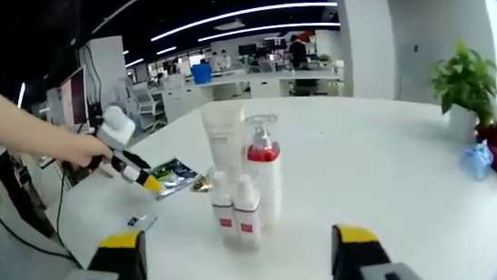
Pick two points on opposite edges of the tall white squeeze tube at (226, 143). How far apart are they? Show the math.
Actual size ≈ 4.6 cm
Edge pixels: (209, 143), (243, 143)
Size in the image = 243 − 209 = 34 px
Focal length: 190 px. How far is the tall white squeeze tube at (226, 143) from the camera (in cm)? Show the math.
Distance = focal length × actual size ÷ size in the image = 190 × 4.6 ÷ 34 = 25.7 cm
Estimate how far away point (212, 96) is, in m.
3.057
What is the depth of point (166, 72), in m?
4.774
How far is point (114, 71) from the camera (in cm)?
366.1
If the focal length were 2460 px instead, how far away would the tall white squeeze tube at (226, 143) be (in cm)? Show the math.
Distance = focal length × actual size ÷ size in the image = 2460 × 4.6 ÷ 34 = 332.8 cm
